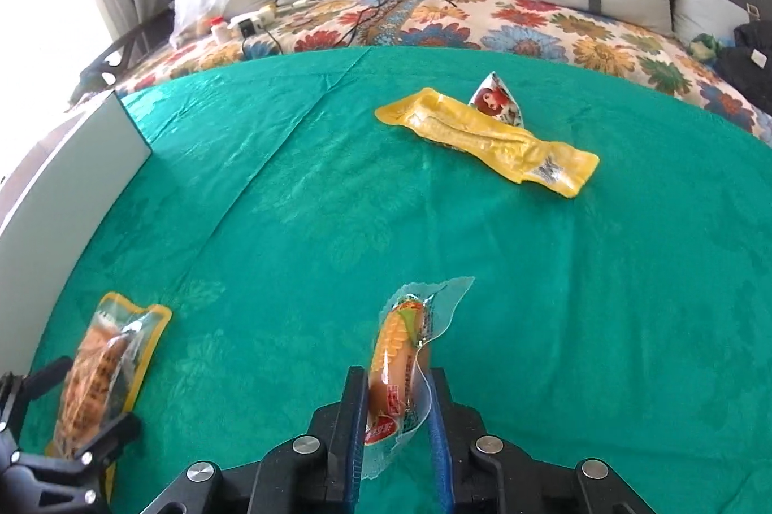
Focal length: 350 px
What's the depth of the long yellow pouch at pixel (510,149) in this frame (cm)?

Estimated at 21.1 centimeters.

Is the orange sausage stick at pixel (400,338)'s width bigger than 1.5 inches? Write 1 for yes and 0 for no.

0

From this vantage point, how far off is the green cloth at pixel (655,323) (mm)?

Around 154 millimeters.

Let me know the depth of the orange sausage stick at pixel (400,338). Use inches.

About 4.9 inches from the camera.

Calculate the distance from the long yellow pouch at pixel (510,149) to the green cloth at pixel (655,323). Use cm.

Straight line: 14.3 centimeters.

